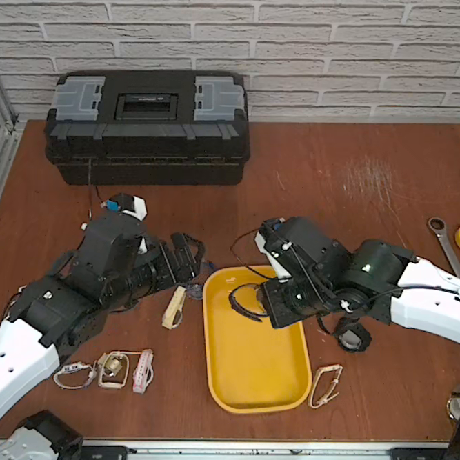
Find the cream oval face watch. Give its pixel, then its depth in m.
(325, 390), 0.834 m
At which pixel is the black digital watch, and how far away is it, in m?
(352, 335), 0.847 m
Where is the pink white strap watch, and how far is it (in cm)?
(144, 374), 81.7 cm
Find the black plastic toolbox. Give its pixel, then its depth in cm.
(131, 127), 97.3 cm
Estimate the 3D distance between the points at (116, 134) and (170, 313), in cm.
35.6
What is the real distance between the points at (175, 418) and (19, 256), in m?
0.45
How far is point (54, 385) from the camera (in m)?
0.83
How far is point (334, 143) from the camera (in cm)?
120.5
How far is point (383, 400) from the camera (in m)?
0.83
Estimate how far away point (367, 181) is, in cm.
111.9
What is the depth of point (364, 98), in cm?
123.1
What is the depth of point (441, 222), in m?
1.04
